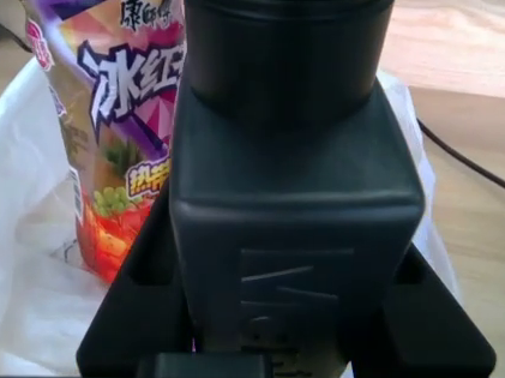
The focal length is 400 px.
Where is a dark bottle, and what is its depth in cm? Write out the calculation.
Position in the image: (299, 201)
Opposite edges: (172, 173), (416, 173)
Size in pixels = 416 - 172 = 244 px
Real size ≈ 3.7 cm
Depth = focal length · real size / size in pixels = 400 · 3.7 / 244 = 6.1 cm
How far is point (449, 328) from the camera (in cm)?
7.2
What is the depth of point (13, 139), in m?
0.207
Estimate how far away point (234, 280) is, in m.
0.065
